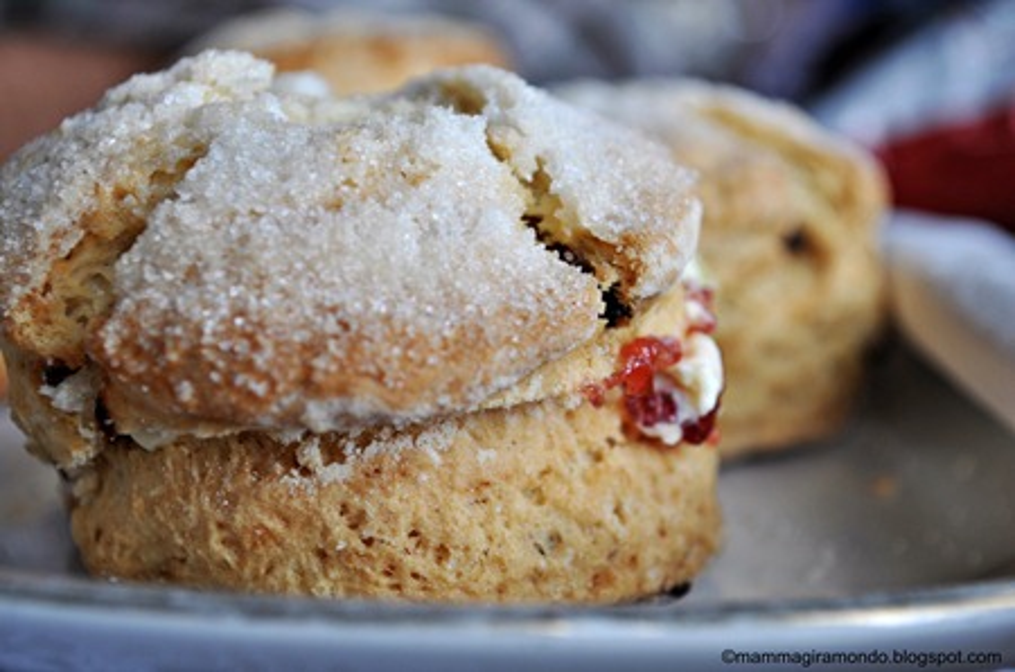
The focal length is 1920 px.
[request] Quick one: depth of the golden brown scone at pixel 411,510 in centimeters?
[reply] 17.7
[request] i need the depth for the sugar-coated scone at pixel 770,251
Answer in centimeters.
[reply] 26.1
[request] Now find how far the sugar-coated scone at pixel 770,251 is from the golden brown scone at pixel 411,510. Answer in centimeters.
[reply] 9.9
